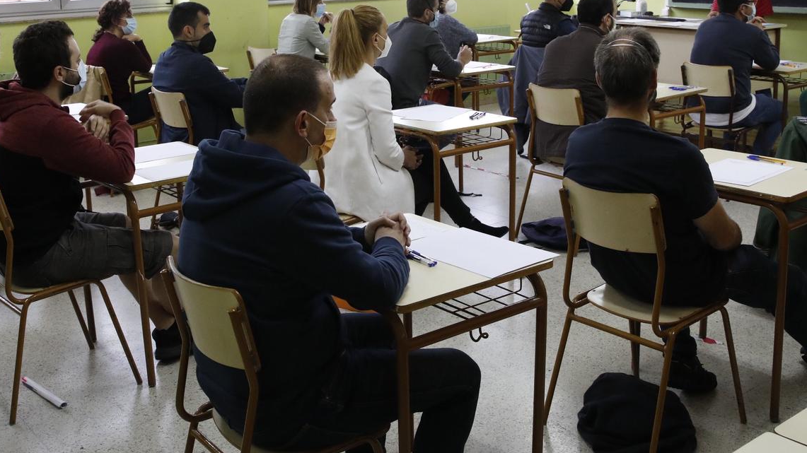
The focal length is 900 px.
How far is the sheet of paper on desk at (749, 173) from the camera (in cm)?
302.0
